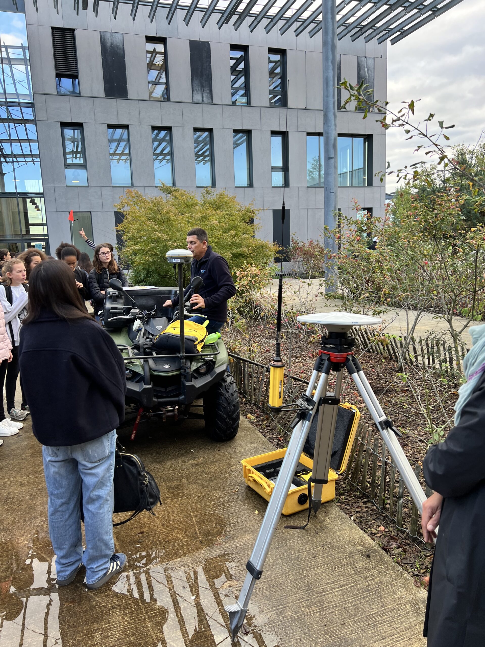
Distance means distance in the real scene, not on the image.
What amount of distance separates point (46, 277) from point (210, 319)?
2.32m

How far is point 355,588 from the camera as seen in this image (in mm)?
2348

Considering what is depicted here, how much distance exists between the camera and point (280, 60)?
20.4 meters

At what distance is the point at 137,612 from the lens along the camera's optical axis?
225cm

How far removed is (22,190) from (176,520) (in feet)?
58.2

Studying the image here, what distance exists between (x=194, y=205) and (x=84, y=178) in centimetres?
1007

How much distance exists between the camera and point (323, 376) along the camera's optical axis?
2.11 m

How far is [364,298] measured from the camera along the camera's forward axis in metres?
6.47

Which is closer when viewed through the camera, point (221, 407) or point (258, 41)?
point (221, 407)

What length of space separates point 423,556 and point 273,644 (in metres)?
1.07

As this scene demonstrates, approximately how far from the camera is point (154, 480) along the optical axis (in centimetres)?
299

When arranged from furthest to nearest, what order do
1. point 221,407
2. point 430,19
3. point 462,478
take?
1. point 430,19
2. point 221,407
3. point 462,478

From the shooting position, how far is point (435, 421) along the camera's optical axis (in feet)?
13.3

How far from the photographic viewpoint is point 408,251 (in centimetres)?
564

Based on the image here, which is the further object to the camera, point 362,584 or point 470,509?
point 362,584

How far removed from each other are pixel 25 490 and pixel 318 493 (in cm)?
235

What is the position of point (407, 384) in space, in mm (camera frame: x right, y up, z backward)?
(1905, -701, -4918)

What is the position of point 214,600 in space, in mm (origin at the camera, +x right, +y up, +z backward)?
(-151, -1500, -2311)

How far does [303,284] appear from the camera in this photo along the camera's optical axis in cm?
847

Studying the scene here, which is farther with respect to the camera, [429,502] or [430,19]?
[430,19]

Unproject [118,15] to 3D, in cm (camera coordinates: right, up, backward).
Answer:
(-508, 1257, -1739)

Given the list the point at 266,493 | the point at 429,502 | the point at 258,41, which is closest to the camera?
the point at 429,502

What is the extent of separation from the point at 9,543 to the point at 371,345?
4610 millimetres
